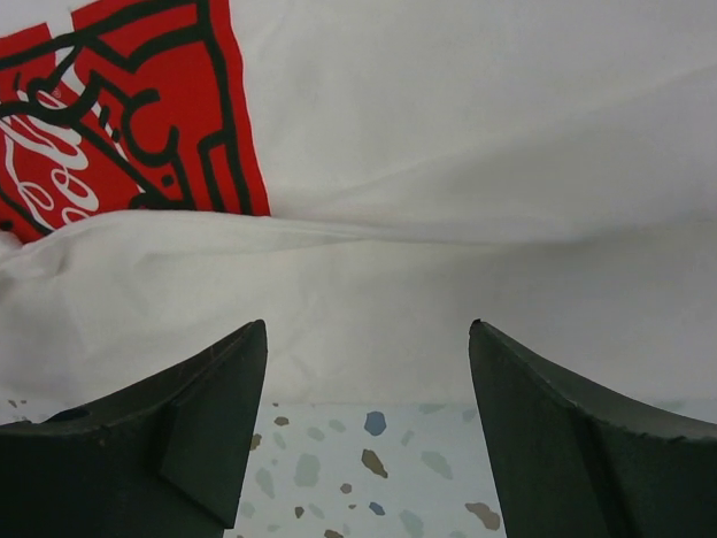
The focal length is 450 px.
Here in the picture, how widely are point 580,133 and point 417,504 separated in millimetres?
199

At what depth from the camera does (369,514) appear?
25.6cm

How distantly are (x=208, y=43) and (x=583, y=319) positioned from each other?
0.690 ft

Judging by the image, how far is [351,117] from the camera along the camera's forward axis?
0.199 metres

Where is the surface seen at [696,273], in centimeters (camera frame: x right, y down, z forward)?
(12.6, 0.1, 16.2)

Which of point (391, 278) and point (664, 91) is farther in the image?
point (391, 278)

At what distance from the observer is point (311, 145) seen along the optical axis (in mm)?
210

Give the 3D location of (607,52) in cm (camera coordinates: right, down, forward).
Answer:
(8.8, -7.6, 15.7)

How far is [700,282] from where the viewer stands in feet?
0.534

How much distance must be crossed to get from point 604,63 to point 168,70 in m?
0.198

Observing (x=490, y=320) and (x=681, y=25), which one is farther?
(x=490, y=320)

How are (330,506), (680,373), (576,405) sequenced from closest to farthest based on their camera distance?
1. (576,405)
2. (680,373)
3. (330,506)

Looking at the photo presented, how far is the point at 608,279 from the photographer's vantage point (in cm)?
17.5

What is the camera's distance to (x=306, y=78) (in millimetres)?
203

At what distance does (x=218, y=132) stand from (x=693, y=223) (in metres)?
0.209

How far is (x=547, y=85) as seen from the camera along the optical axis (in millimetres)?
167

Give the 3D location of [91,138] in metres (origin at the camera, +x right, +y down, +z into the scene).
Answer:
(-0.153, -0.075, 0.263)

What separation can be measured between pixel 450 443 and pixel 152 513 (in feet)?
0.581

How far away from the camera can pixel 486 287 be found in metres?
0.195

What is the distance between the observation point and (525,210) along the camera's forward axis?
18.1 cm

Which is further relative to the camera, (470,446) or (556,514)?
(470,446)

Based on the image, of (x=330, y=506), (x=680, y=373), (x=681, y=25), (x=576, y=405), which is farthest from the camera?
(x=330, y=506)

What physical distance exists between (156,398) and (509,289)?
0.149 metres
